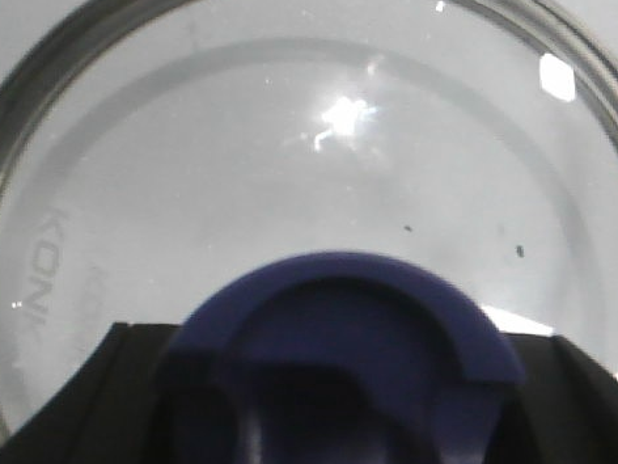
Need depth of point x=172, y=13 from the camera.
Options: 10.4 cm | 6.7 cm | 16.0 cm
16.0 cm
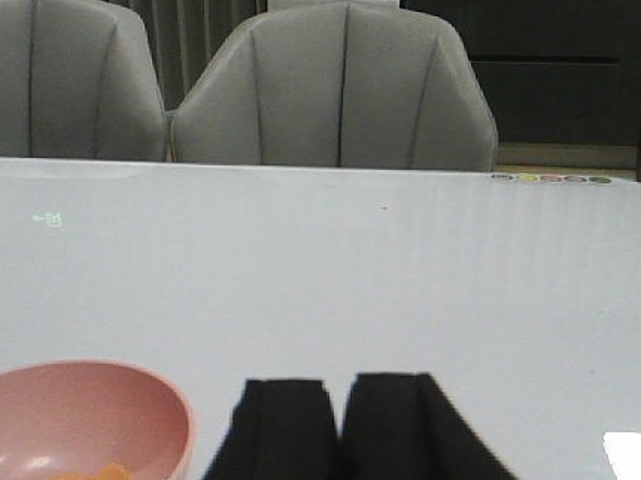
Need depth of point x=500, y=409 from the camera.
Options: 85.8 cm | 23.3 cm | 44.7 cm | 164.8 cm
44.7 cm
